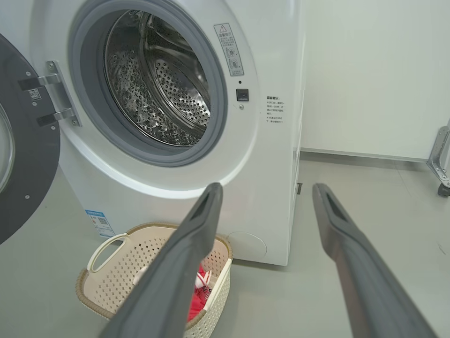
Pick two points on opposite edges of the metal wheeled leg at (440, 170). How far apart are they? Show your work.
Actual size ≈ 26.1 cm
Endpoints: (437, 134), (443, 196)
Apparent size = √((443 − 437)² + (196 − 134)²) = 62 px
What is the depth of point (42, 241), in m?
0.74
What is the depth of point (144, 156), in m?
0.52
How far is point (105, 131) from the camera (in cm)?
50.8
